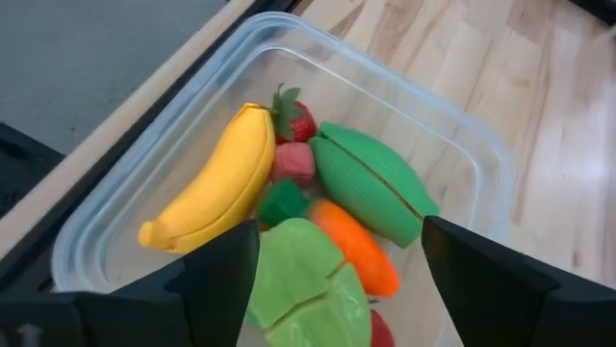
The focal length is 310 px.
Which of these two is further from the camera: the spot at column 467, row 68, the spot at column 243, row 273? Tell me briefly.
The spot at column 467, row 68 is the farther one.

Which of these two is further from the camera: the spot at column 395, row 59, the spot at column 442, row 112? Tell me briefly.
The spot at column 395, row 59 is the farther one.

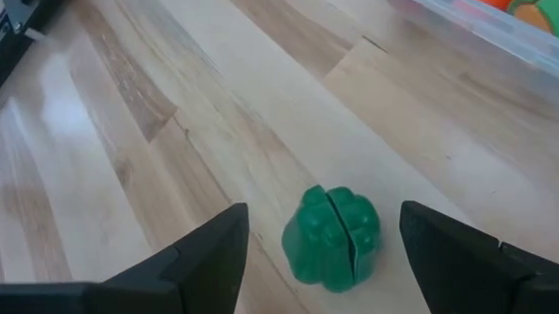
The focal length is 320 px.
Which of these two is further from the camera: the spot at column 509, row 78, the spot at column 172, row 144? Tell me briefly.
The spot at column 172, row 144 is the farther one.

Which of these two is further from the camera: the spot at column 437, row 133, the spot at column 280, row 98? Tell me briefly.
The spot at column 280, row 98 is the farther one.

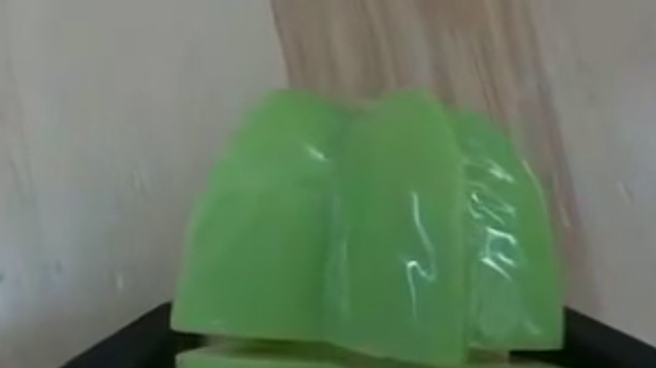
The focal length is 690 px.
Which of these two is further from the camera: the spot at column 567, row 67, the spot at column 375, row 215? Tell me briefly.
The spot at column 567, row 67 is the farther one.

Which of these two is further from the camera: the spot at column 614, row 244, the spot at column 586, row 334? Tell me briefly.
The spot at column 614, row 244 is the farther one.

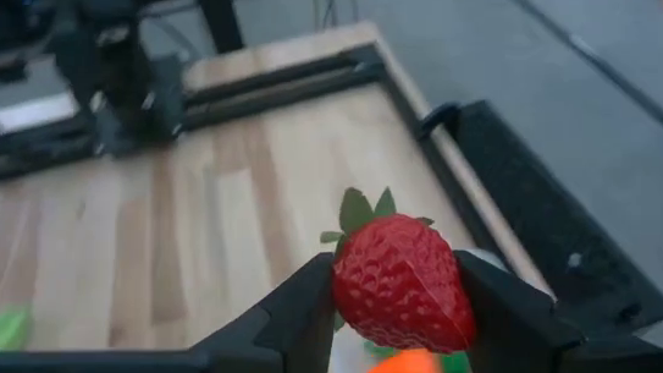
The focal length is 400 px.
Which of these two is further from the camera: the spot at column 363, row 187, the spot at column 595, row 176? Tell me briefly.
The spot at column 595, row 176 is the farther one.

Which of these two is further from the camera: the spot at column 414, row 330, the spot at column 76, row 246? Tell me briefly.
The spot at column 76, row 246 is the farther one.

